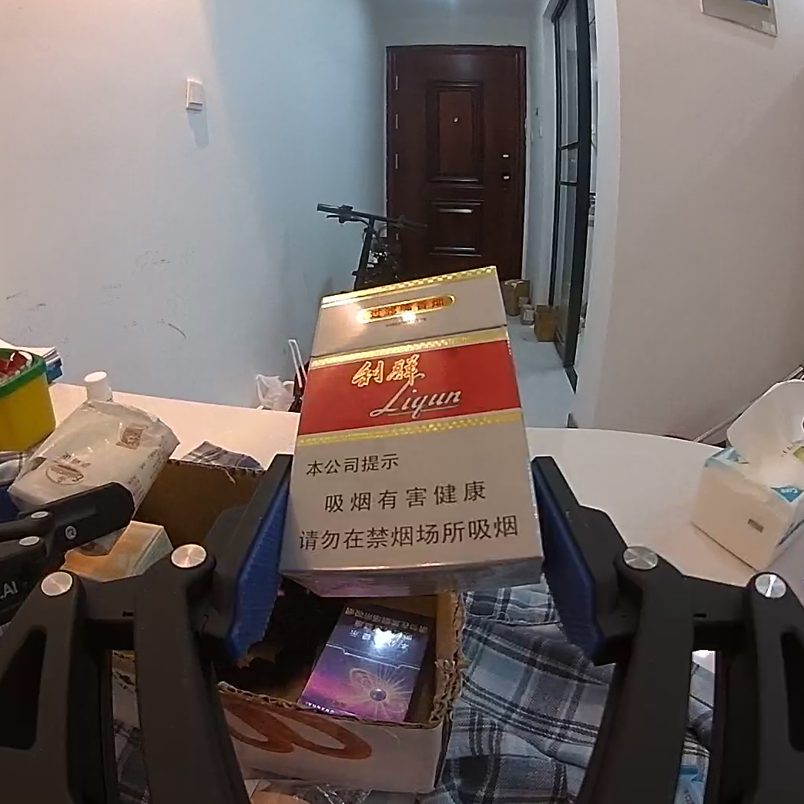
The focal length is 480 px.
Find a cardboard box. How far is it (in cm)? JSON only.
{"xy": [412, 494], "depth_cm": 9.6}
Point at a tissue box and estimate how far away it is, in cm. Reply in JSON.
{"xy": [758, 490], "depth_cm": 26.4}
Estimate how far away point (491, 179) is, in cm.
384.8
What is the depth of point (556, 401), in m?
2.17
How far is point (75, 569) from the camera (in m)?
0.18
